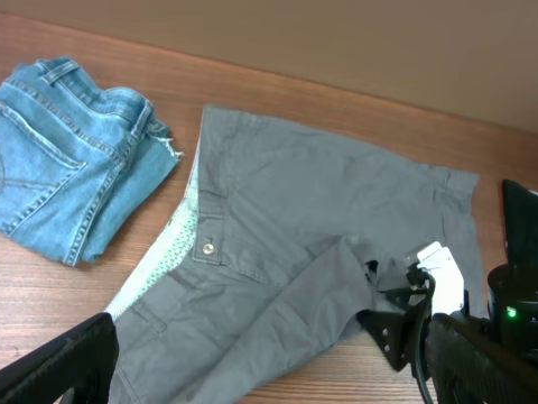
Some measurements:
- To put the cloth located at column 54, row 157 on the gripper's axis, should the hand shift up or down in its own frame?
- down
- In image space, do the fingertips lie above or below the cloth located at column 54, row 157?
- below
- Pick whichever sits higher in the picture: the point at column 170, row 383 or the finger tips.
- the finger tips
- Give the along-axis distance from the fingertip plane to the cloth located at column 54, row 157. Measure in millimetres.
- ~342 mm
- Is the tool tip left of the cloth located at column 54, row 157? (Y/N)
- N
